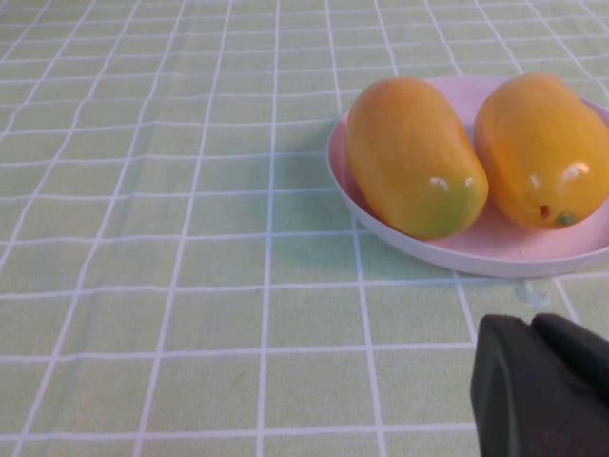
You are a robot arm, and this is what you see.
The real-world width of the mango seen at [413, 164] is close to 6 centimetres.
